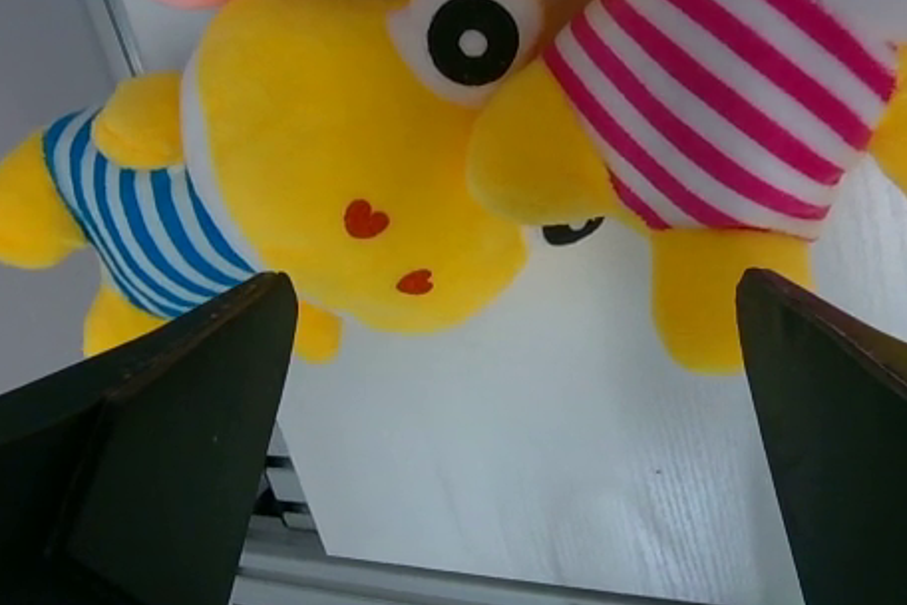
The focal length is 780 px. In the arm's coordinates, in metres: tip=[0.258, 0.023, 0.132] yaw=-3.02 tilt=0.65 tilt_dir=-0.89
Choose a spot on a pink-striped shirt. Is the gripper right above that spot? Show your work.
Pink-striped shirt: pixel (728, 100)
Going straight down, the gripper lands at: (587, 209)
Error right in the image: about 0.031 m
Error up in the image: about 0.030 m
Image right, in the arm's axes = (cos(yaw), sin(yaw)) = (cos(-3.02), sin(-3.02)) = (-0.993, -0.121)
Image up, in the arm's axes = (-sin(yaw), cos(yaw)) = (0.121, -0.993)
Move = error right * image right + error up * image up = 0.031 * (-0.993, -0.121) + 0.030 * (0.121, -0.993) = (-0.027, -0.034) m
New position = tip + move = (0.258, 0.023) + (-0.027, -0.034) = (0.231, -0.011) m
Distance to move = sqrt((-0.027)^2 + (-0.034)^2) = 0.043 m
Lined up (within 0.02 m)? 0.043 >= 0.02, so no
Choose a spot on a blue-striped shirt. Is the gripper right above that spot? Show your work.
Blue-striped shirt: pixel (168, 257)
Going straight down, the gripper lands at: (587, 209)
Error right in the image: about -0.141 m
Error up in the image: about -0.035 m
Image right, in the arm's axes = (cos(yaw), sin(yaw)) = (cos(-3.02), sin(-3.02)) = (-0.993, -0.121)
Image up, in the arm's axes = (-sin(yaw), cos(yaw)) = (0.121, -0.993)
Move = error right * image right + error up * image up = -0.141 * (-0.993, -0.121) + (-0.035) * (0.121, -0.993) = (0.136, 0.052) m
New position = tip + move = (0.258, 0.023) + (0.136, 0.052) = (0.394, 0.075) m
Distance to move = sqrt(0.136^2 + 0.052^2) = 0.146 m
Lined up (within 0.02 m)? 0.146 >= 0.02, so no
